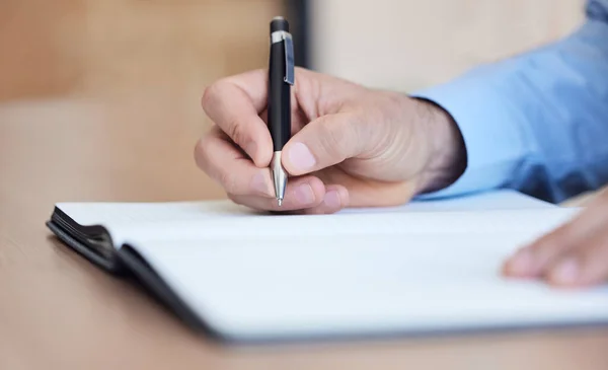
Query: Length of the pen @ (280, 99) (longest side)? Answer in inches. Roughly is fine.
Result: 5
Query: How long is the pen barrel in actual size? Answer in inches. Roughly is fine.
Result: 3
